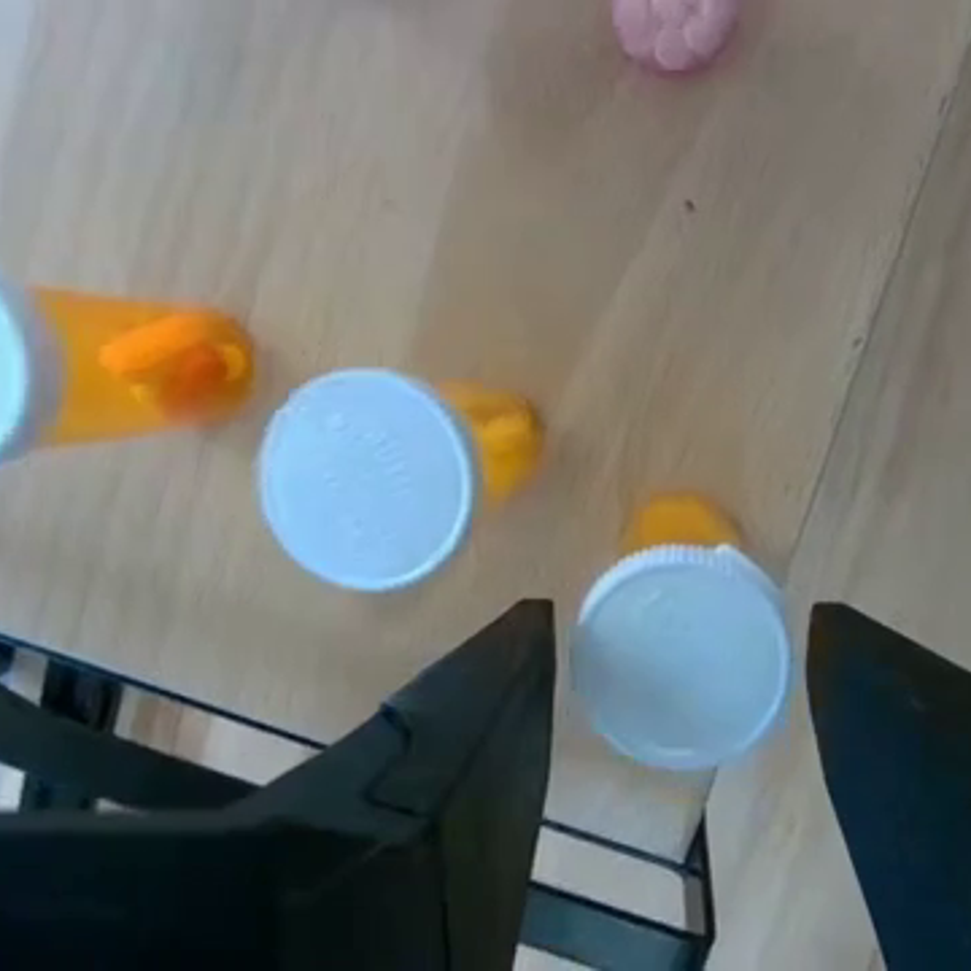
Tell me the width of the white cap @ (681, 651) in the real world. [cm] Tell me briefly.
Side to side, the width of the white cap @ (681, 651) is about 2.4 centimetres.
Work out how far the white cap @ (681, 651) is from the camera's viewpoint. [cm] Tell me briefly.
Measured from the camera, the white cap @ (681, 651) is 9.8 centimetres away.
